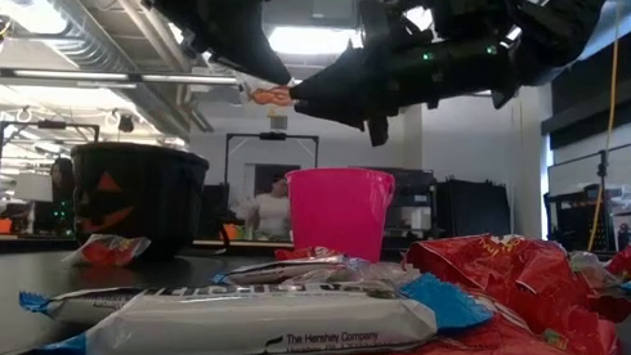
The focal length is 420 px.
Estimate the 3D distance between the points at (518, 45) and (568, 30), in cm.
4.2
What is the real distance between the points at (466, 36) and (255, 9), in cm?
21.6
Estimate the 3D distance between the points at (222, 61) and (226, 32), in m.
0.099
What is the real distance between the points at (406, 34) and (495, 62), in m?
0.088
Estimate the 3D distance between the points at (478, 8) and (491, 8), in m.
0.014
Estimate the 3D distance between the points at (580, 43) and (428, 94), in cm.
13.8
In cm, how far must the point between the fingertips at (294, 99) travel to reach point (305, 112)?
1.9
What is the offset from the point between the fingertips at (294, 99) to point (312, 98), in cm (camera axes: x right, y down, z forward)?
1.9, 0.3, -2.1
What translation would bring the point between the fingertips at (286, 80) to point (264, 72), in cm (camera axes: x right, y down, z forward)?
-2.0, -0.1, -2.3
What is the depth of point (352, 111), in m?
0.445
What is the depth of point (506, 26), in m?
0.405
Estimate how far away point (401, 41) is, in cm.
41.1
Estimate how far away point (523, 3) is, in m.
0.385
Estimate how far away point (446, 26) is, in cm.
42.8
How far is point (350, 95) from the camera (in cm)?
40.1
